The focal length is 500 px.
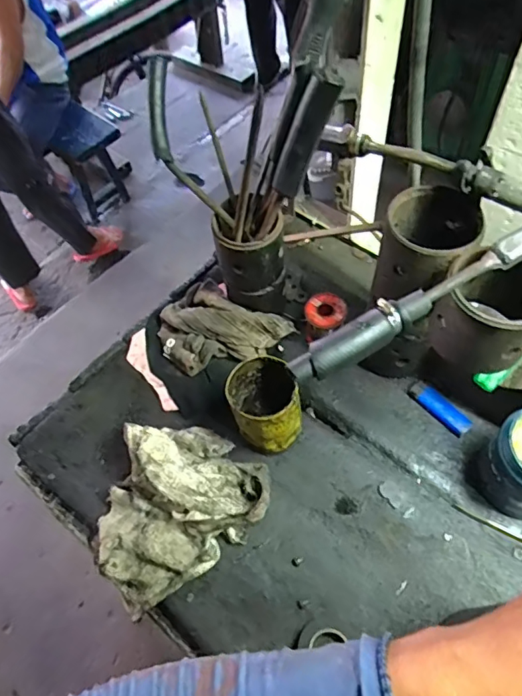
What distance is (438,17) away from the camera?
1.728 metres

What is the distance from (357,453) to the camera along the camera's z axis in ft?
1.964

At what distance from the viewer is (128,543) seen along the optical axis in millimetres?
540

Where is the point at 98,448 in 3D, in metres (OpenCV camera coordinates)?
(-0.203, 0.125, 0.626)

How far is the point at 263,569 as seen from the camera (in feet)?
1.778

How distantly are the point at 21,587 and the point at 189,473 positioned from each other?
1084 millimetres

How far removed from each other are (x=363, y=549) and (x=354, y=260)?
0.409 metres

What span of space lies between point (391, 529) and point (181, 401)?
295 mm

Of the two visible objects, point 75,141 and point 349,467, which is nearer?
point 349,467

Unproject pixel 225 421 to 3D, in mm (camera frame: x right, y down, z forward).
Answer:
(-44, 91, 626)

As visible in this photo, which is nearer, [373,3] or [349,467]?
[373,3]

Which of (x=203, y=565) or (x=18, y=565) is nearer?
(x=203, y=565)

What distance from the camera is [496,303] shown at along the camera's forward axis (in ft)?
1.574

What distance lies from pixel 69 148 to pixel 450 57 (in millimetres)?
1479

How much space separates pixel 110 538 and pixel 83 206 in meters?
2.139

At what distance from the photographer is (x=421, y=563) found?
1.730 feet

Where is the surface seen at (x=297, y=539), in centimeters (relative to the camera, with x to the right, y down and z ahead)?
(4.0, 21.1, 55.7)

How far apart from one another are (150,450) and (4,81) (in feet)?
6.586

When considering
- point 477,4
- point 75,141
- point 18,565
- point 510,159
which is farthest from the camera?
point 75,141

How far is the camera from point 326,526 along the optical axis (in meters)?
0.560

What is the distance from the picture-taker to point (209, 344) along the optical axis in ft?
2.153

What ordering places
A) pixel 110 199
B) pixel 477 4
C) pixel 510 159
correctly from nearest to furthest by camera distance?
pixel 510 159 < pixel 477 4 < pixel 110 199

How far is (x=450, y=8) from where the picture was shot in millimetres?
1697
